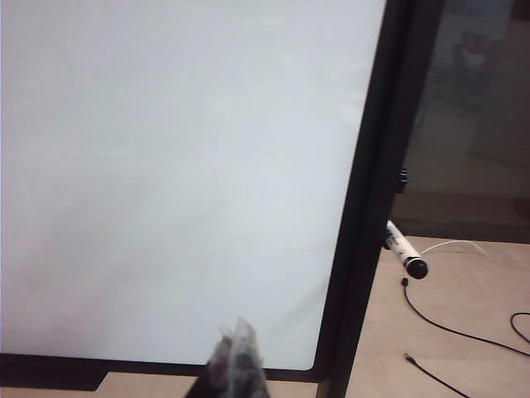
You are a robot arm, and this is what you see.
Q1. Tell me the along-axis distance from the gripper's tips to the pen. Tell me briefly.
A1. Roughly 17 cm ahead of the tips.

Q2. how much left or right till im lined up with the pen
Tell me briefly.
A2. Probably 11 cm to the right.

